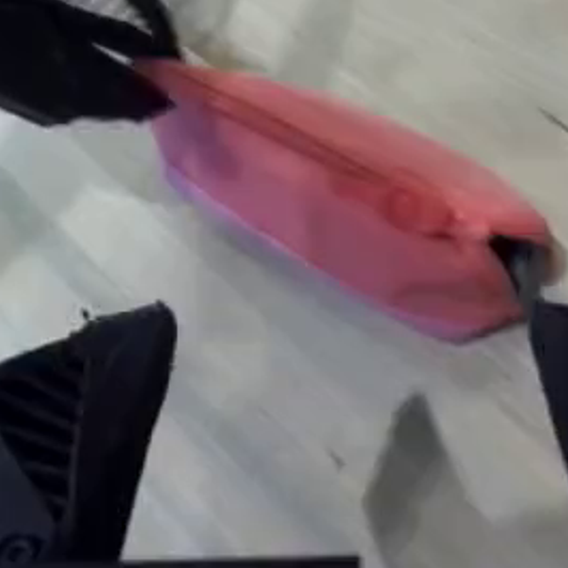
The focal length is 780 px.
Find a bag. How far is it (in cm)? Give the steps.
Pixel: (346, 188)
Edges: (155, 85), (521, 288)
Span in pixels = sqrt((521 - 155)^2 + (288 - 85)^2) = 419 px
Actual span ≈ 19.6 cm
Depth = focal length * actual span / span in pixels = 780 * 19.6 / 419 = 36.5 cm
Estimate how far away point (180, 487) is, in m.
0.427
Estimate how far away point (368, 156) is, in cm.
34.3
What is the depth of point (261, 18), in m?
0.475
